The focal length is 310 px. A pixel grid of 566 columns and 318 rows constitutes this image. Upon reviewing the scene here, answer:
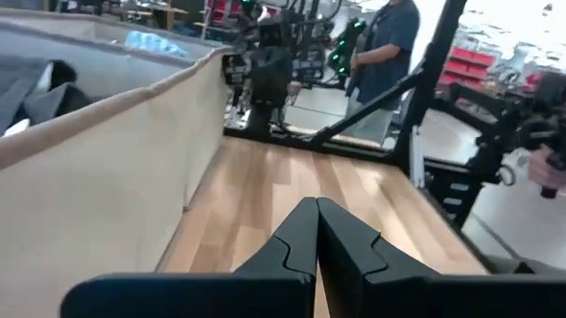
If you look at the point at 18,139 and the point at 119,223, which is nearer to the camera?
the point at 18,139

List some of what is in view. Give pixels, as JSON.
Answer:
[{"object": "person", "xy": [385, 36]}]

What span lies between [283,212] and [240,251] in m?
0.122

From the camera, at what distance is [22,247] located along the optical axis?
126 mm

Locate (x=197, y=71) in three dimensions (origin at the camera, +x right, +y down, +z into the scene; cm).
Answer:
(-9.5, -9.7, 34.6)

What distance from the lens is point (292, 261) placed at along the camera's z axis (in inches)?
2.43

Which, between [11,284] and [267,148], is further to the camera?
[267,148]

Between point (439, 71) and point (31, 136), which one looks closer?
point (31, 136)

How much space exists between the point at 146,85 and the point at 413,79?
1.933 feet

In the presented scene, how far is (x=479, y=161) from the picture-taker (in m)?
0.794

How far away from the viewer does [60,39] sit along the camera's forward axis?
343mm

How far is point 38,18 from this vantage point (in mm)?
462

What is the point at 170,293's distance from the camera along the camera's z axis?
34 mm

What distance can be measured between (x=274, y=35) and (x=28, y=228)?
0.516 meters

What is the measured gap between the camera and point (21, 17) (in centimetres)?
43.3

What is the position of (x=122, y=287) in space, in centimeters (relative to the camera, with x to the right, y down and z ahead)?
(-1.7, 1.4, 3.4)

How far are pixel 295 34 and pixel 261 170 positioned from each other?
27.0 centimetres

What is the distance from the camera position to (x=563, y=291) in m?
0.034
